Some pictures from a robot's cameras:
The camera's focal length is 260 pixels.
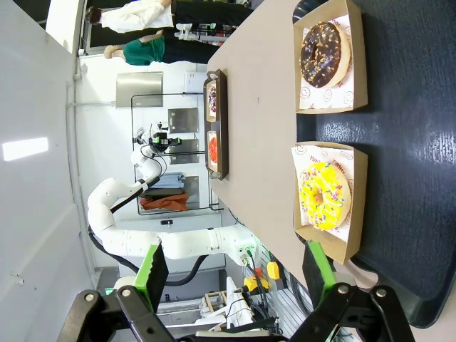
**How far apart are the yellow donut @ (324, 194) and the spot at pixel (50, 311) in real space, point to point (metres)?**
3.17

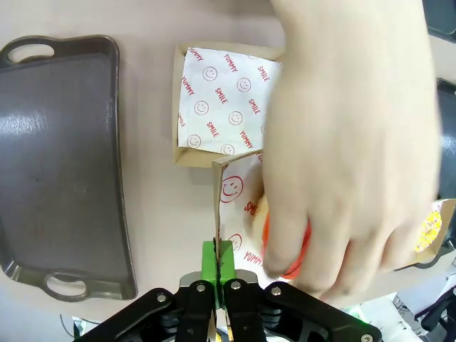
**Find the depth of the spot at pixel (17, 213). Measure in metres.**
0.32

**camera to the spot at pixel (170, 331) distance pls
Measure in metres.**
0.09

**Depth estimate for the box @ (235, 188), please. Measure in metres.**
0.15

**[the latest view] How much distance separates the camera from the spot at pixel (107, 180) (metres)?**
0.32

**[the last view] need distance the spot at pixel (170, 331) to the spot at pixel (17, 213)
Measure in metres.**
0.39

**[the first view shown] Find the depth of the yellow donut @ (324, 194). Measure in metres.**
0.32

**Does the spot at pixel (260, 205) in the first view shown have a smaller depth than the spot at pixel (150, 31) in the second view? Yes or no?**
No

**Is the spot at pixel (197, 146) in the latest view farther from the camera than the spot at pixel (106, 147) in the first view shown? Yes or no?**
No

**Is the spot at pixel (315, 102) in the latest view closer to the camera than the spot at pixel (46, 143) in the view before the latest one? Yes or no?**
Yes

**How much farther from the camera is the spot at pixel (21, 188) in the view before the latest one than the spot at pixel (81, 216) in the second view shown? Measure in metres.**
1.69

